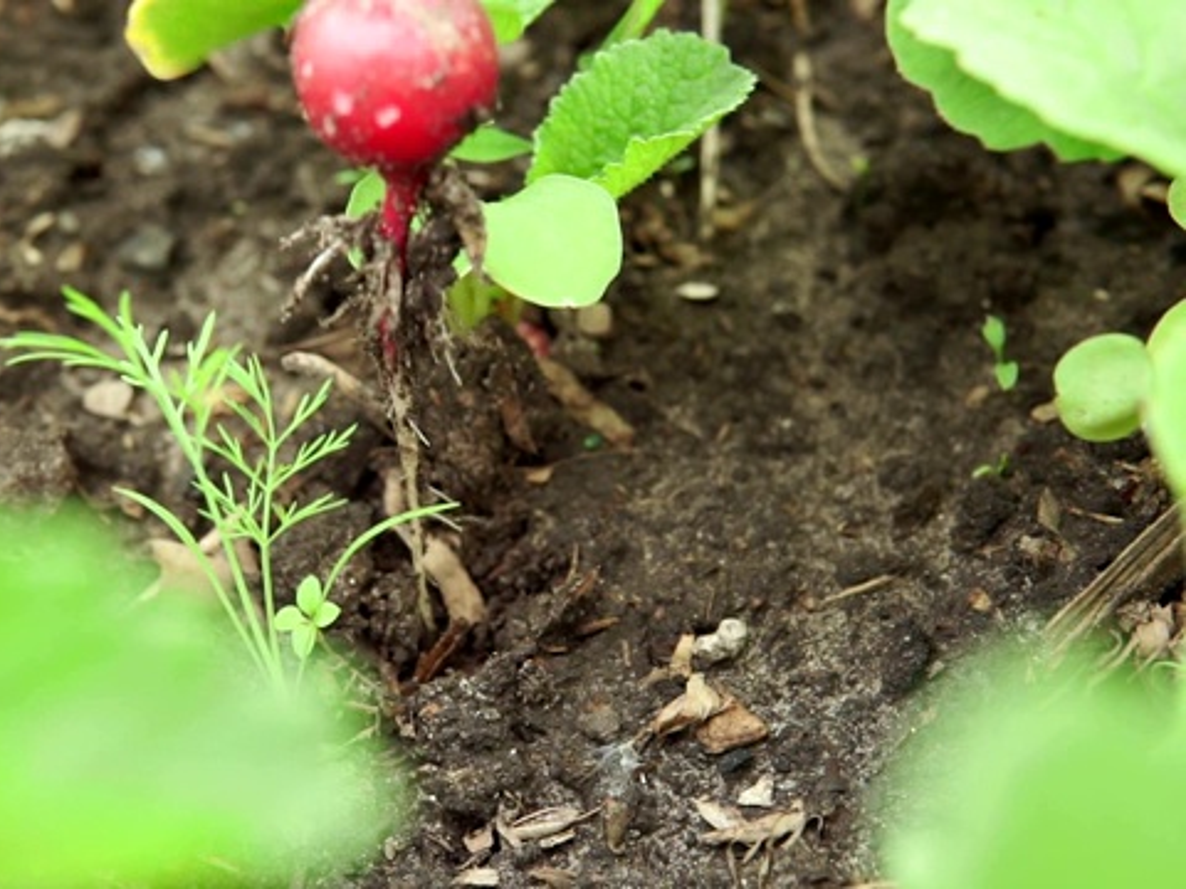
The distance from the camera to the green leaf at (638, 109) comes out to 33.1 centimeters.
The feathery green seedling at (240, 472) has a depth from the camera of 35.6 centimeters.
